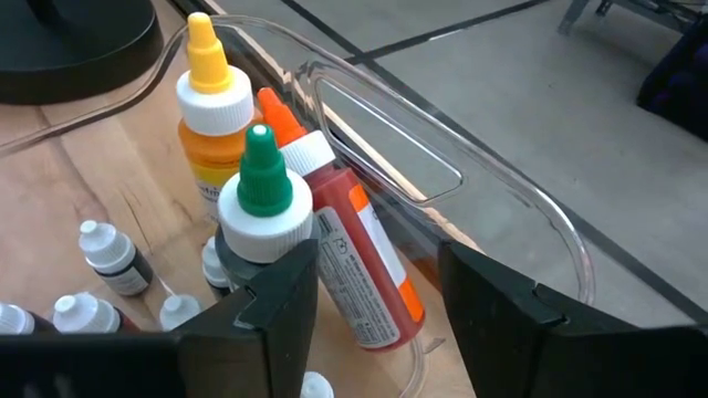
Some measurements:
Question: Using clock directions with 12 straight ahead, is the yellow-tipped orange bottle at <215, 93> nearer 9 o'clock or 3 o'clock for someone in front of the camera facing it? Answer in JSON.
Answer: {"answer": "3 o'clock"}

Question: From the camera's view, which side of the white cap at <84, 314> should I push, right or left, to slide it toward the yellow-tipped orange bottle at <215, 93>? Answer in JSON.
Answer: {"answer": "left"}

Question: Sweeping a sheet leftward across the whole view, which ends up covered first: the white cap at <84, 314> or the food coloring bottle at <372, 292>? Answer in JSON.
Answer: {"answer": "the food coloring bottle"}

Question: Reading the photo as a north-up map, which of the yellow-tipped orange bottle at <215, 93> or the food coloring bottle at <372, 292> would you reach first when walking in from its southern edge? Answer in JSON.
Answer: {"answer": "the food coloring bottle"}

